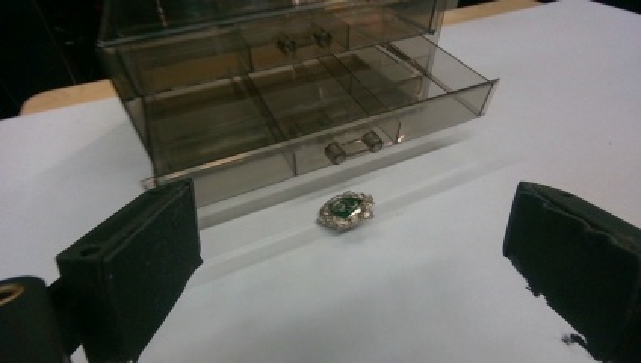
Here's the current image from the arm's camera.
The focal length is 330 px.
Q1. Depth reading at the spot at x=100, y=91? Tell me briefly.
A1. Roughly 399 mm from the viewpoint.

Q2. For my depth test, please say which of the spot at x=337, y=40 and the spot at x=585, y=144 is the farther object. Tell me briefly.
A2. Probably the spot at x=585, y=144.

Q3. Under 300 mm from the camera, the spot at x=185, y=56? Reply YES or NO.
A3. YES

Q4. I'd like the distance from the camera to the spot at x=399, y=221. Tell me briefly.
A4. 217 mm.

